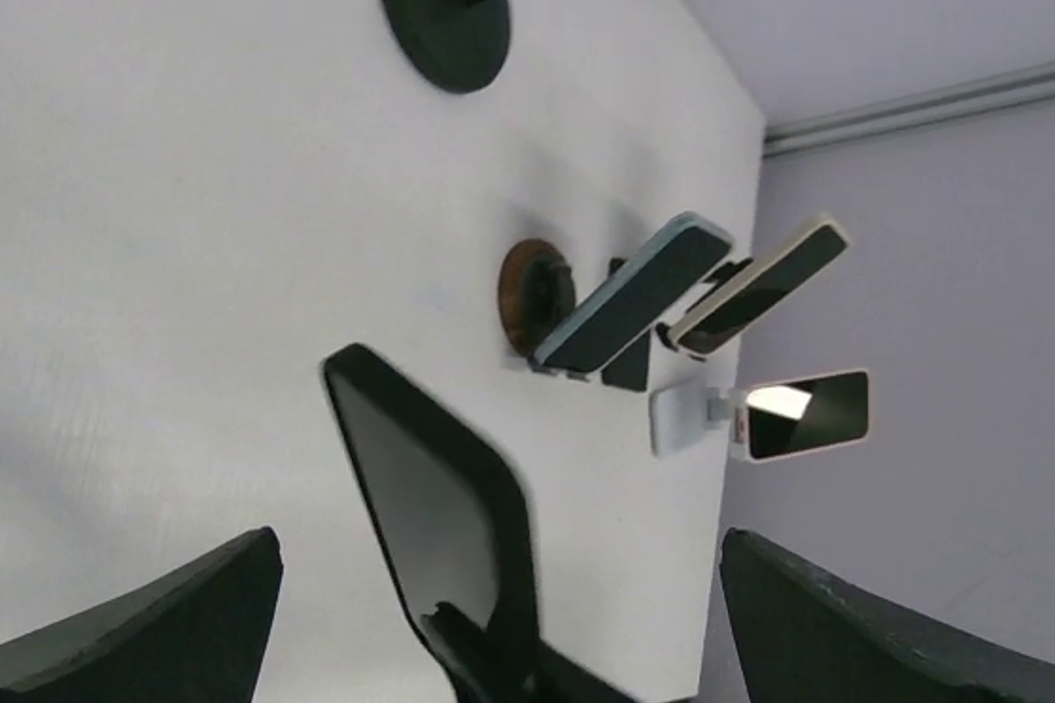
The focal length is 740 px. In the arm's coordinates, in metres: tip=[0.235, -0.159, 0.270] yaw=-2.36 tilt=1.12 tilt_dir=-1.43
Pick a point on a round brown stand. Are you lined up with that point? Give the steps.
Round brown stand: pixel (534, 278)
Where the gripper would land if lowered straight down: (31, 467)
Offset right in the picture ≈ 0.335 m
Offset up in the picture ≈ 0.117 m
Picture right, in the arm's axes = (cos(yaw), sin(yaw)) = (cos(-2.36), sin(-2.36)) = (-0.710, -0.704)
Picture up, in the arm's axes = (-sin(yaw), cos(yaw)) = (0.704, -0.710)
Move = offset right · picture right + offset up · picture up = 0.335 · (-0.710, -0.704) + 0.117 · (0.704, -0.710) = (-0.155, -0.319) m
Target = tip + move = (0.235, -0.159) + (-0.155, -0.319) = (0.080, -0.478) m
Distance to move = √((-0.155)² + (-0.319)²) = 0.355 m
Lined up (within 0.02 m)? 0.355 ≥ 0.02, so no
